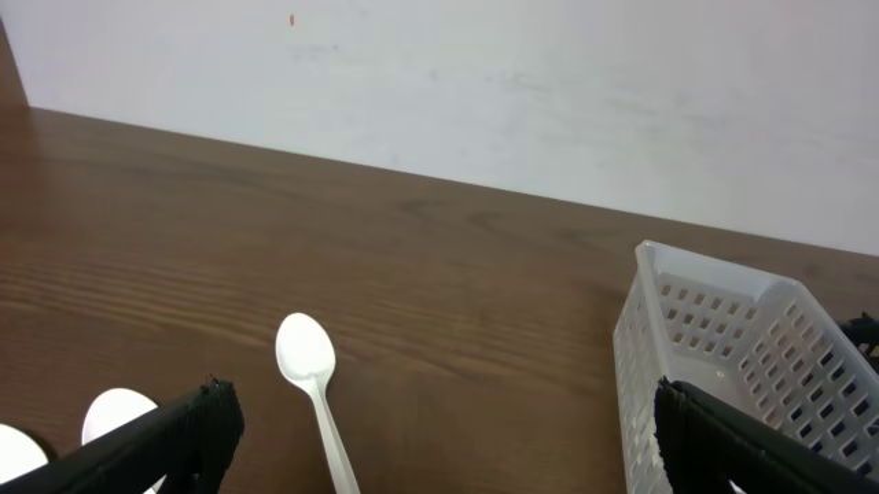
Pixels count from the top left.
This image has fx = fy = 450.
Would the spoon at pixel (304, 347) have to move rightward in the picture to reach its centre?
yes

Would you need to subtract from the spoon at pixel (304, 347)'s x-coordinate to reach the centre's x?
no

